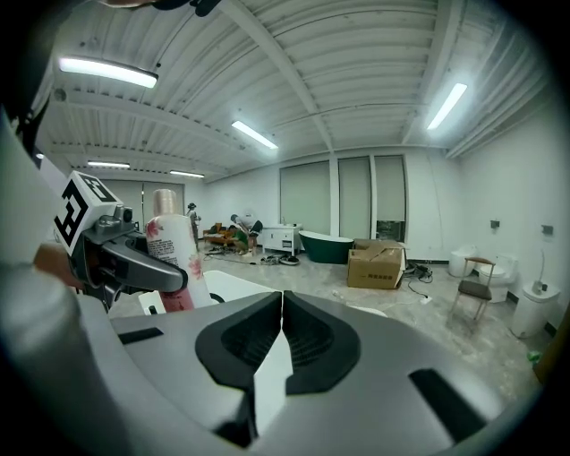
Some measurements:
Query: For this image, determine the depth of pixel (337, 288). Measure in metres. Leave out the unit.
Result: 1.92
Query: Is pixel (361, 262) located more distant from the camera compared to pixel (249, 222)? Write 1 for yes and 0 for no.
Result: 0
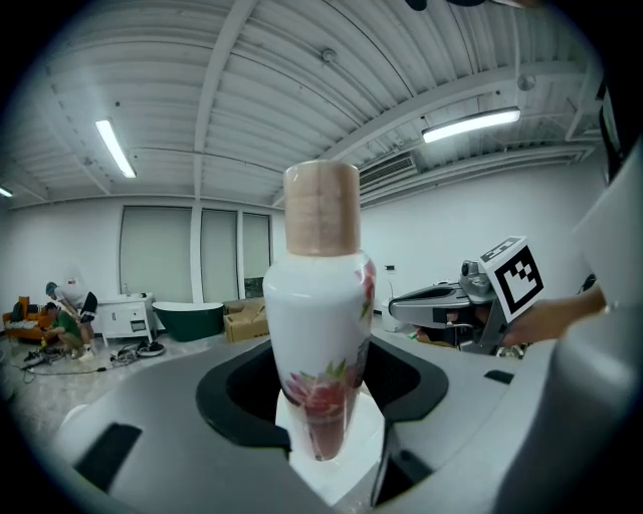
Query: For this image, determine the depth of pixel (310, 132). Measure in metres. Leave out the unit.
Result: 1.67
Query: Is pixel (257, 270) located more distant from the camera compared to pixel (182, 290)? Write 1 for yes and 0 for no.
Result: 1
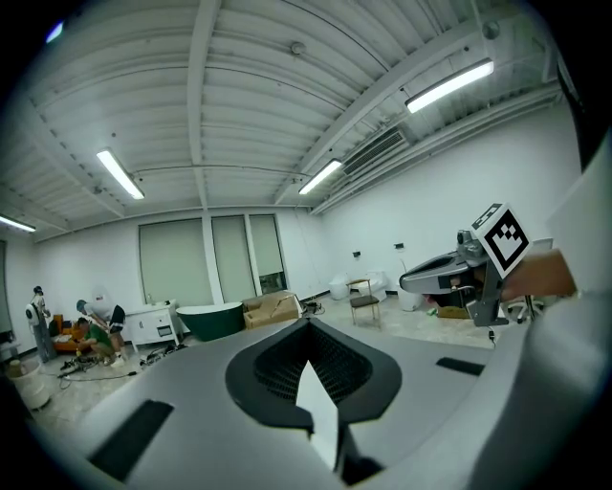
Query: For this image, determine the depth of pixel (384, 189). Measure in metres. Leave out the unit.
Result: 2.84
Query: Is pixel (372, 236) located more distant from the camera compared to pixel (322, 153)? Write 1 for yes and 0 for no.
Result: 1
